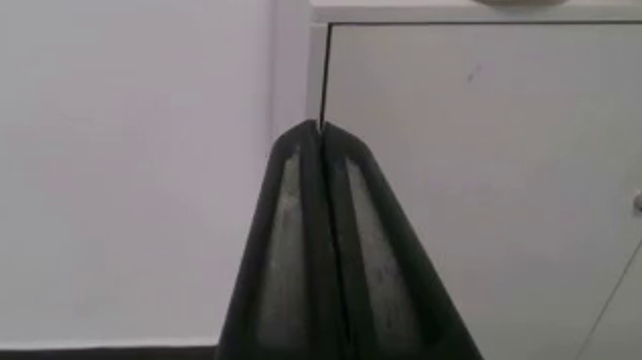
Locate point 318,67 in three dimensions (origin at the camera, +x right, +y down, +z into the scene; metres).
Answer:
(-0.003, -0.064, 0.374)

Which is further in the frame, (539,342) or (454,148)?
(539,342)

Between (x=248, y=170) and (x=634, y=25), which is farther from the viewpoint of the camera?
(x=248, y=170)

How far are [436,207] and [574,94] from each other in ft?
0.38

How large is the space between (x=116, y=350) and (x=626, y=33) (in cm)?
85.5

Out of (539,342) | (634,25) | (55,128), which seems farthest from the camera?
(55,128)

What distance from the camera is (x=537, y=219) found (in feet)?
1.63

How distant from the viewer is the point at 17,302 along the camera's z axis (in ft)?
3.01

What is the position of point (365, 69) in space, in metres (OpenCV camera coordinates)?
(0.024, -0.064, 0.383)

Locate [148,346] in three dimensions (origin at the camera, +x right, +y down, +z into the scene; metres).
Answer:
(-0.271, 0.261, 1.006)

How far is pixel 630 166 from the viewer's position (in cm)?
47.4

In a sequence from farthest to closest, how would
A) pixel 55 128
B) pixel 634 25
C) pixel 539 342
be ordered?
pixel 55 128 > pixel 539 342 > pixel 634 25

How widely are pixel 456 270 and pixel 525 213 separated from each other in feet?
0.23

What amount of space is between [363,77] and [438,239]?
16.0 cm

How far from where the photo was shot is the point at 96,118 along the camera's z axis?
0.73 m

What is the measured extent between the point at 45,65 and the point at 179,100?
0.15 m

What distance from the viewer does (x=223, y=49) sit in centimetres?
69.7

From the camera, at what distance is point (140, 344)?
1009 millimetres

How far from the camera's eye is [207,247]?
0.89 metres

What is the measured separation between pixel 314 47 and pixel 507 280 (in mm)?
277

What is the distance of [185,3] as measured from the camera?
25.93 inches

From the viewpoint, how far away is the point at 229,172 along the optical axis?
31.74 inches

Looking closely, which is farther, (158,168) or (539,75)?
(158,168)
